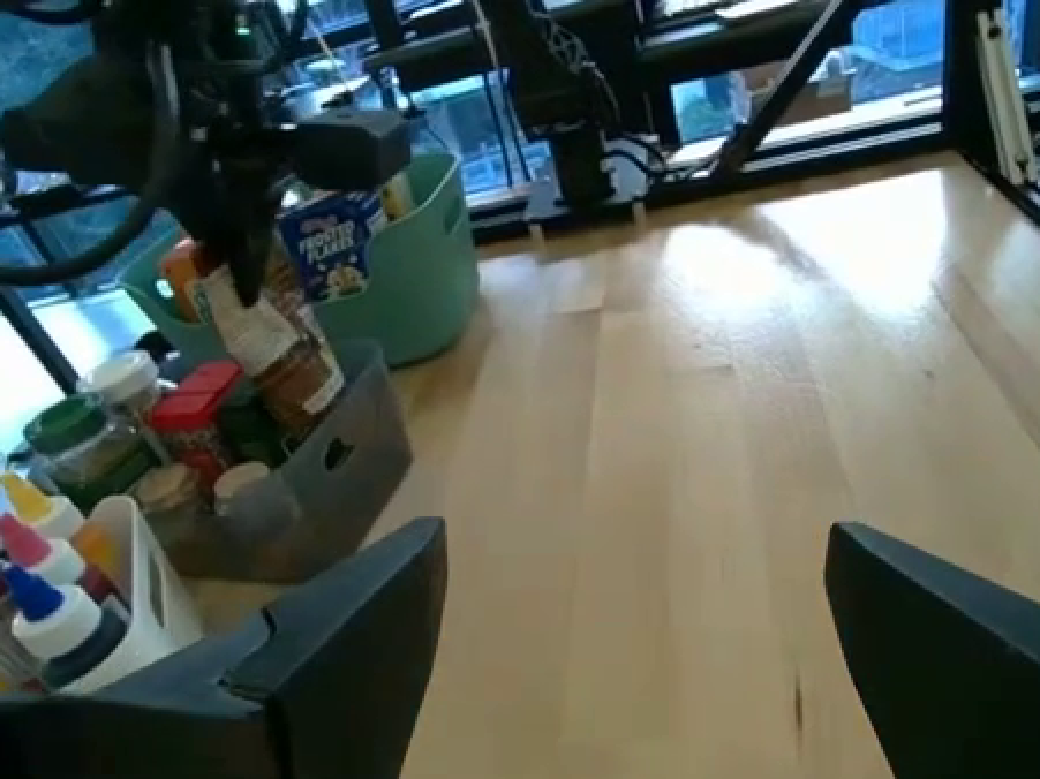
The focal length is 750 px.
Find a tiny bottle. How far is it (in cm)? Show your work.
Position in the image: (74, 634)
Endpoints: (5, 574), (95, 664)
Size in the image = sqrt((95 - 5)**2 + (664 - 574)**2) = 127 px
True size ~ 4.9 cm
Depth = focal length * true size / size in the image = 750 * 4.9 / 127 = 28.9 cm
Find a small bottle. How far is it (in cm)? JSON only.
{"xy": [47, 556], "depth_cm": 32.7}
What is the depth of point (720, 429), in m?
0.449
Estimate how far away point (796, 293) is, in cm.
55.3
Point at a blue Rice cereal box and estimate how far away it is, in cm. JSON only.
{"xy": [330, 227], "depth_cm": 60.3}
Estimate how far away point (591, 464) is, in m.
0.452
